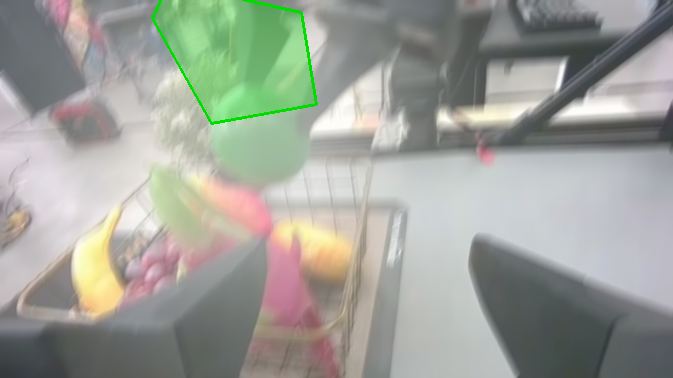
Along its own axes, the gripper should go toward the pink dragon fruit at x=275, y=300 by 6.1 cm left and 11.7 cm down.
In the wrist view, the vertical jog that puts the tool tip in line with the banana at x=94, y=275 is 12.0 cm down.
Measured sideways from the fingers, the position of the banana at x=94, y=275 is 23.3 cm left.
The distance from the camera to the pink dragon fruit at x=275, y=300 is 27.0 cm.
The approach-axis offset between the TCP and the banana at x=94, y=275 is 16.3 cm.
